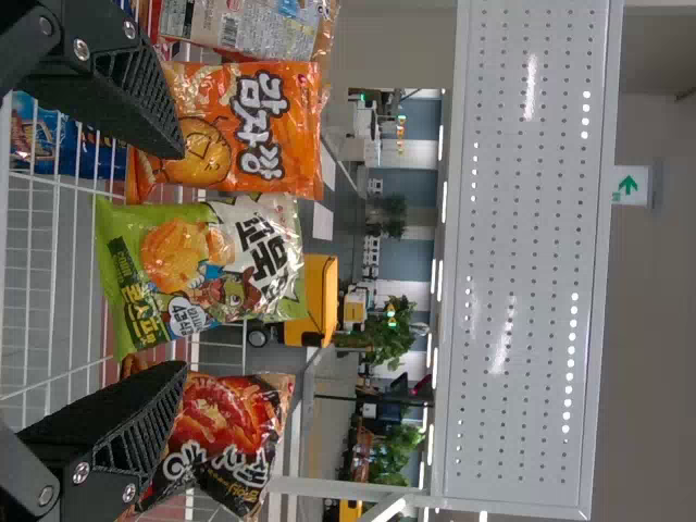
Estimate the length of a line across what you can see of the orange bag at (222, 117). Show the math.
True size ≈ 13.2 cm
Edges: (222, 65), (224, 190)
Size in the image = √((224 - 222)² + (190 - 65)²) = 125 px
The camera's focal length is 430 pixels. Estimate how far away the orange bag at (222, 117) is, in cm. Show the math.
Distance from the camera = focal length · true size / size in the image = 430 · 13.2 / 125 = 45.4 cm
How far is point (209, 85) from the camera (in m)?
0.445
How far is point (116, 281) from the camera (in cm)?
40.8
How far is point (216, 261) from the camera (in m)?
0.456
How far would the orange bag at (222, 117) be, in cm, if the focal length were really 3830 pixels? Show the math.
Distance from the camera = focal length · true size / size in the image = 3830 · 13.2 / 125 = 404.4 cm
